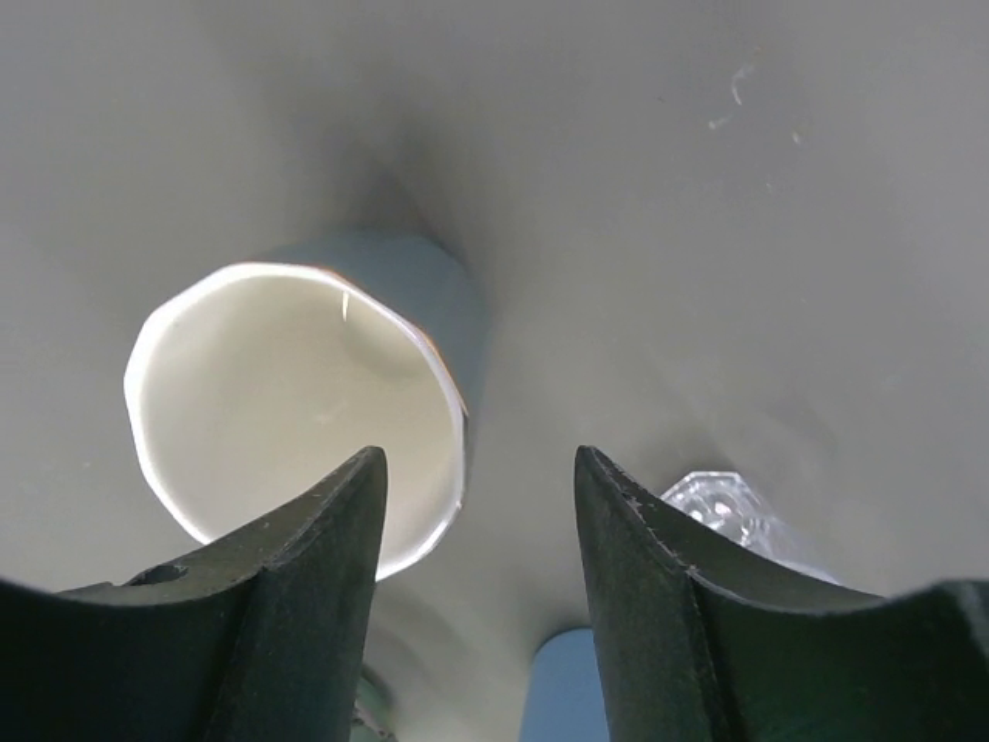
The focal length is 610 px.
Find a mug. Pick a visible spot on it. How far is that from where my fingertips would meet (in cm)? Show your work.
Where the fingertips would meet: at (479, 458), depth ~ 14.9 cm
Mug: at (317, 351), depth ~ 23.1 cm
Forward = object depth - fingertip depth = 23.1 - 14.9 = 8.2 cm
Right of the fingertips ~ -6.4 cm
Down from the fingertips ~ -2.9 cm
Straight-line distance = sqrt(forward**2 + right**2 + down**2) = sqrt(8.2**2 + (-6.4)**2 + (-2.9)**2) = 10.8 cm
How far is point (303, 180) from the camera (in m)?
0.230
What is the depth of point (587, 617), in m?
0.291
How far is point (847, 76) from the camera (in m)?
0.203
